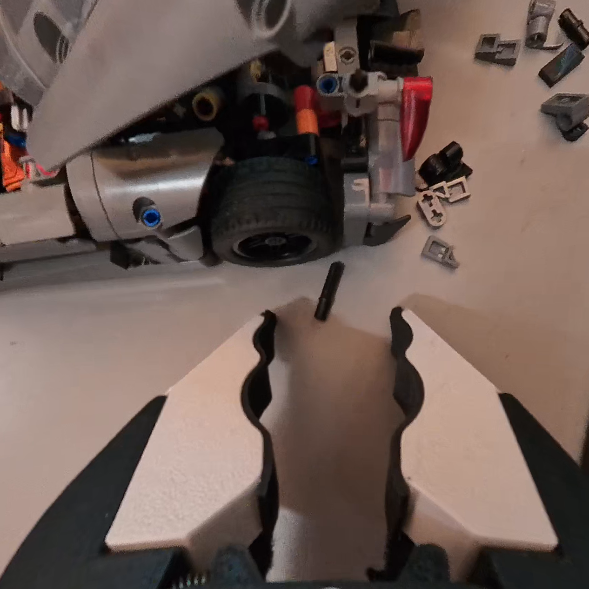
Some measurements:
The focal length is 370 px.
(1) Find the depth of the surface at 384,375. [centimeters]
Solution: That's 14.6cm.
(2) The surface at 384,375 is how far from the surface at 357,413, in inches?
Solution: My estimate is 0.8in.
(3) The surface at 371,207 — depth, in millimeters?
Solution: Looks like 122mm.
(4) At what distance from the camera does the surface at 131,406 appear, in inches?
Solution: The camera is 6.3in from the surface at 131,406.
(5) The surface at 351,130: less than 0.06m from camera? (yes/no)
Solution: No.
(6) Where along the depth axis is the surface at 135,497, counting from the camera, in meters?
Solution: The depth is 0.066m.
